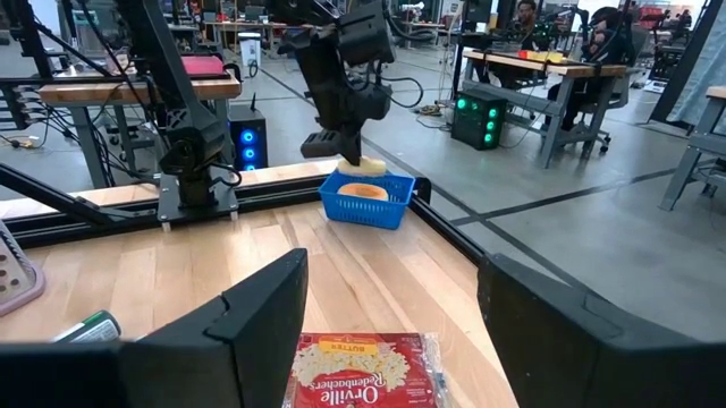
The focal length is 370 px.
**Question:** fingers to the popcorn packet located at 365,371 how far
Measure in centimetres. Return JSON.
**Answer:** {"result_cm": 30.2}

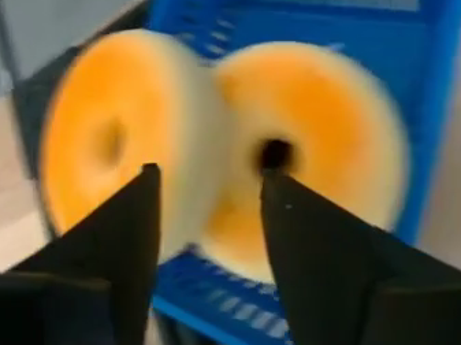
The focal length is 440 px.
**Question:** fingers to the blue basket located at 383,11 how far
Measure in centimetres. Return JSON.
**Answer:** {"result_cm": 13.0}

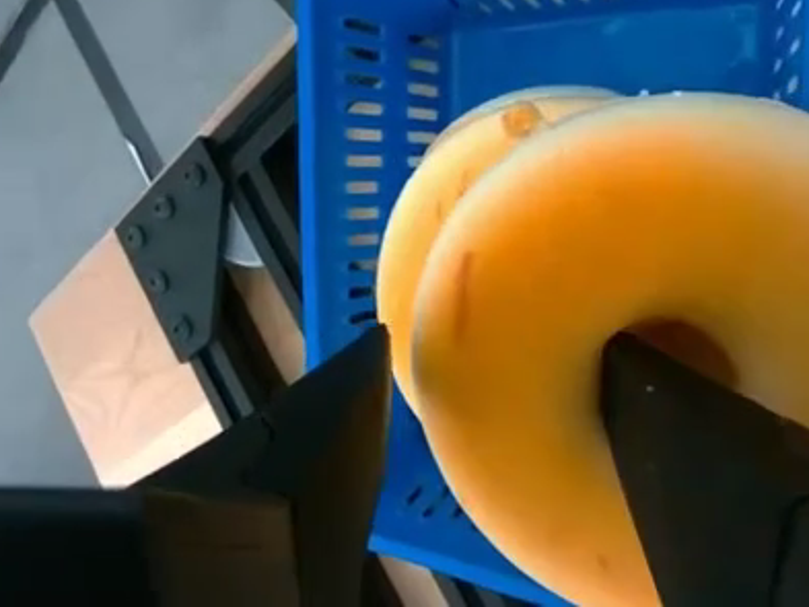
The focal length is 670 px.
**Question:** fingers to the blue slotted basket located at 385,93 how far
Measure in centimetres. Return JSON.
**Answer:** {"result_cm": 9.9}

